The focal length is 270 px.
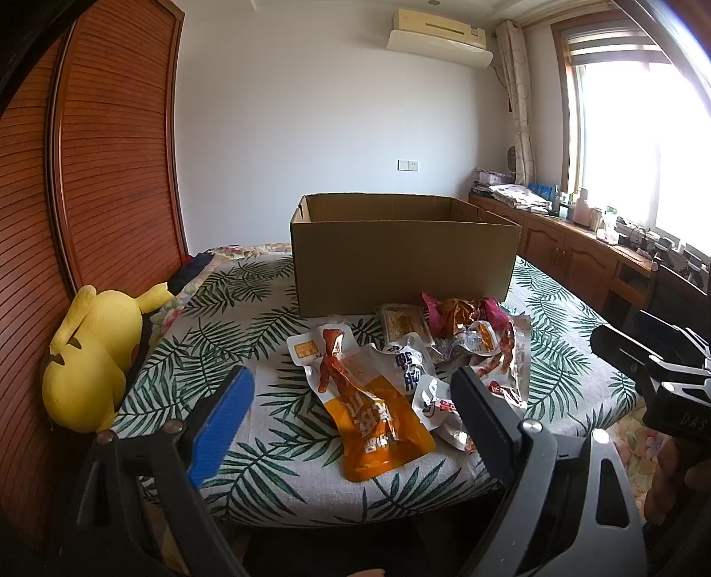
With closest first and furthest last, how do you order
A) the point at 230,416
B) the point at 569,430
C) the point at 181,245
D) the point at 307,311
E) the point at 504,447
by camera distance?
the point at 504,447 < the point at 230,416 < the point at 569,430 < the point at 307,311 < the point at 181,245

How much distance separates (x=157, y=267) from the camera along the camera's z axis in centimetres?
89.7

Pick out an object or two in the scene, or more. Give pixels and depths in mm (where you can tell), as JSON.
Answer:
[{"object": "orange packet", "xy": [378, 426], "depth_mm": 182}, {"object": "yellow plush toy", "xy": [89, 355]}, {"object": "open cardboard box", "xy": [405, 258], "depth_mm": 315}, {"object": "wooden wardrobe", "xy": [89, 178]}]

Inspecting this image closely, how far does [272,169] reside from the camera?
1.892 meters

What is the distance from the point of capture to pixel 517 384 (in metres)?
0.219

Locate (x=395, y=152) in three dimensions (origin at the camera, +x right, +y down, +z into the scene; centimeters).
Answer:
(33.3, -113.5, 194.1)

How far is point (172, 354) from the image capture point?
10.50 inches

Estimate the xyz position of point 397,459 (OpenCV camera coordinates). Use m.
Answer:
(0.031, 0.118, 0.169)

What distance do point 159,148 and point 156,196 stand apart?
0.737 ft

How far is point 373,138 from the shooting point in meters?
1.869

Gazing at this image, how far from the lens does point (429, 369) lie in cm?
24.2

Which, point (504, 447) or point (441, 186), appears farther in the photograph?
point (441, 186)

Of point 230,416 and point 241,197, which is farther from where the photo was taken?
point 241,197

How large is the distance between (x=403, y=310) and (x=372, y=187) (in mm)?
1954

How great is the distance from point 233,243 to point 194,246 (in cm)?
37.4

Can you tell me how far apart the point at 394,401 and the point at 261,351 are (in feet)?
0.514

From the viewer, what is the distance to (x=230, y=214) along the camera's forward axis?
6.575 feet

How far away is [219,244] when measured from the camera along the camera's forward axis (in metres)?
2.109
